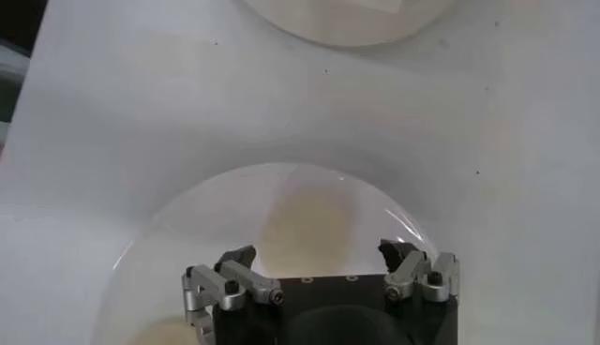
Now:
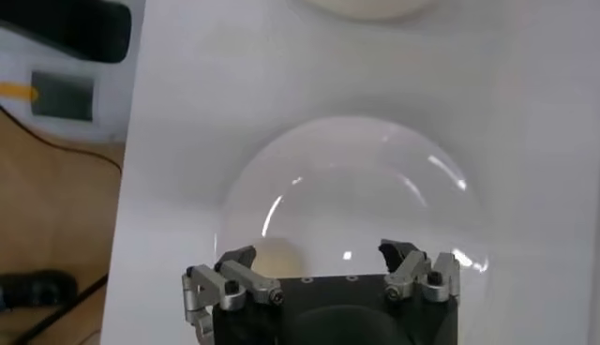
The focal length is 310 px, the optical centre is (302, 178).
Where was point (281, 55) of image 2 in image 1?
[222, 75]
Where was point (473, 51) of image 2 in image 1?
[460, 92]
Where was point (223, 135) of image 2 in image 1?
[134, 169]
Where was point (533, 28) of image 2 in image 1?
[529, 73]
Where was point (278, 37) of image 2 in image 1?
[221, 52]
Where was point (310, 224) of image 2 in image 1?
hidden
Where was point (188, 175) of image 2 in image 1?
[79, 219]
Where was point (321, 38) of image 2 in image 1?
[275, 59]
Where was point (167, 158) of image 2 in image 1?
[52, 194]
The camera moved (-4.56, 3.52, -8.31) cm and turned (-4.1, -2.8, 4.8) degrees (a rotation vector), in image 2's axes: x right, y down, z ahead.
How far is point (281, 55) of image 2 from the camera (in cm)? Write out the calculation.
In image 1: (222, 75)
Lens distortion: small
Without the rotation = (222, 75) rotated by (4.1, 2.8, -4.8) degrees = (227, 58)
Parallax in x = 227 - 281 = -54 px
Pixels from centre = 227 - 302 = -75 px
Depth = (focal length · move right - pixels from centre · move ahead) / parallax = (310 · (-4.56) - (-75) · (-8.31)) / (-54) = (-1413.6 - 623.25) / (-54) = -2036.85 / (-54) = 37.7 cm
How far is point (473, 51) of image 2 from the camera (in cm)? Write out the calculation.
In image 1: (460, 92)
Lens distortion: small
Without the rotation = (460, 92) rotated by (4.1, 2.8, -4.8) degrees = (475, 51)
Parallax in x = 475 - 473 = 2 px, too small to triangulate
Depth by eye ≈ 39.6 cm
